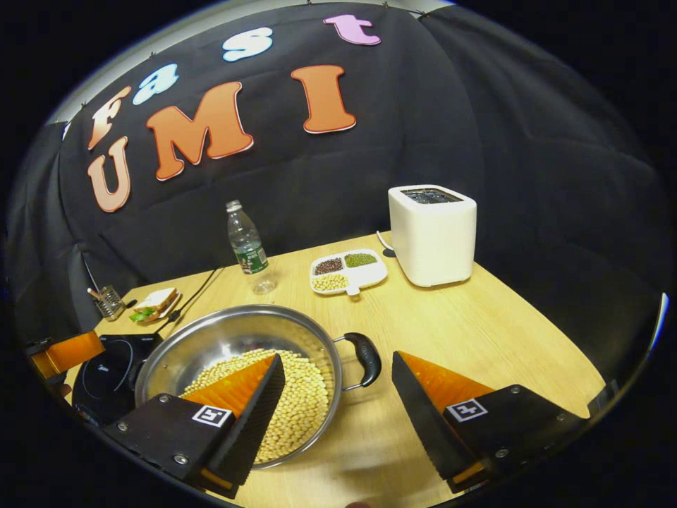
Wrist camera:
What is the depth value of pixel (508, 271)? No need to be exact. Reply in plain English.
=> 0.66 meters, roughly.
depth from camera for pixel (386, 144)
No need to be exact. Reply in plain English.
=> 0.60 meters, roughly.
depth of pixel (377, 152)
No need to be exact. Reply in plain English.
=> Maybe 0.61 meters.
closest to cam between pixel (484, 284) and pixel (323, 138)? Reply in plain English.
=> Pixel (484, 284) is nearer.
From the camera's point of view, is pixel (381, 166) more than 2 meters away? Write 1 for yes and 0 for no.
=> 0
camera to pixel (266, 209) distance pls
No need to be exact. Reply in plain English.
=> Roughly 0.65 meters.
Determine the distance from pixel (381, 166) to pixel (377, 152). No need to be exact. Reply in plain English.
=> About 0.05 meters, straight-line.
